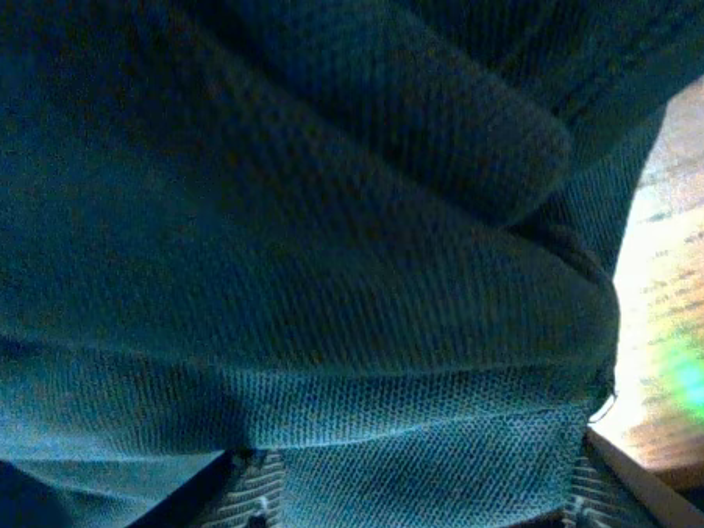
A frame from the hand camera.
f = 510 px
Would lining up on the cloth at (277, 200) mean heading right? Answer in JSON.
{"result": false}
